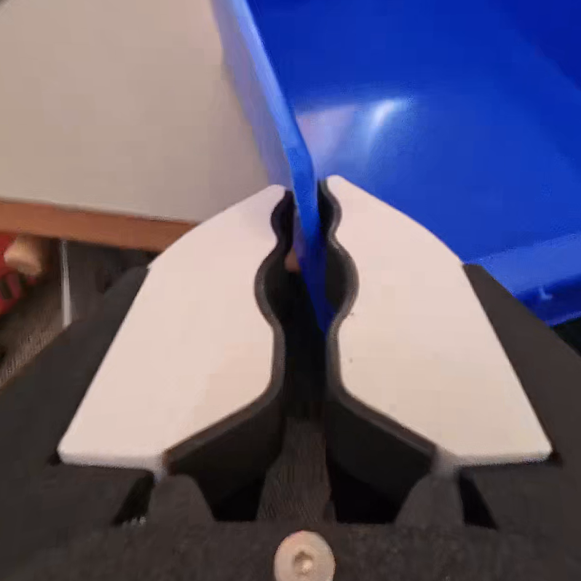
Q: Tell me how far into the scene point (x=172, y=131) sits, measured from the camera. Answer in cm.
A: 28.4 centimetres
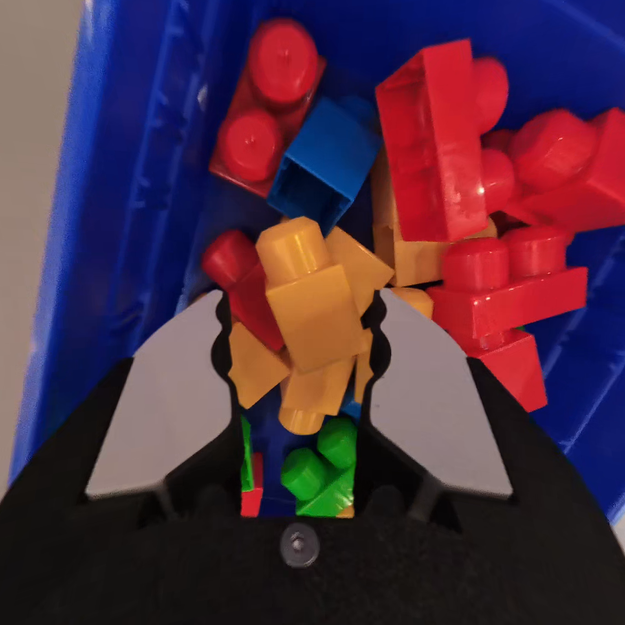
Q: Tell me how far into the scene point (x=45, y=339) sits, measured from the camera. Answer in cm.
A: 8.0 centimetres
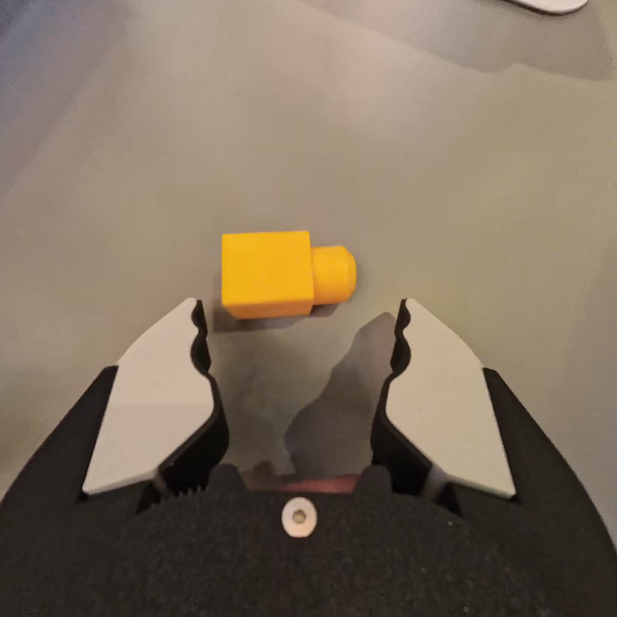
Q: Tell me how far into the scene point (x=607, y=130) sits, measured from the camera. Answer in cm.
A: 18.8 centimetres
